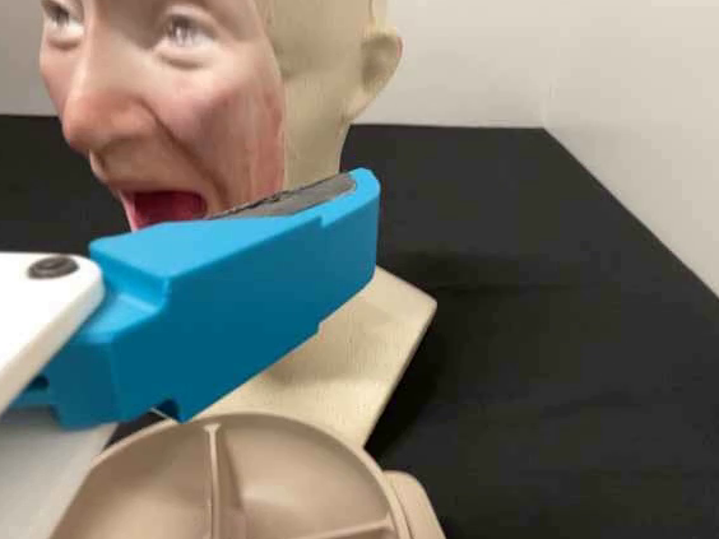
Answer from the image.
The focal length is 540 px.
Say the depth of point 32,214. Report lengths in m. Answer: It's about 0.647m away.
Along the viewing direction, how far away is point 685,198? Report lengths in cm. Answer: Around 55.7cm.
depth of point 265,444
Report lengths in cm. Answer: That's 31.9cm.
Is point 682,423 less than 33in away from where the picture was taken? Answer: Yes
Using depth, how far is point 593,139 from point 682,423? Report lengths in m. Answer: I get 0.476m.
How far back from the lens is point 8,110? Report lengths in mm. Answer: Around 901mm.
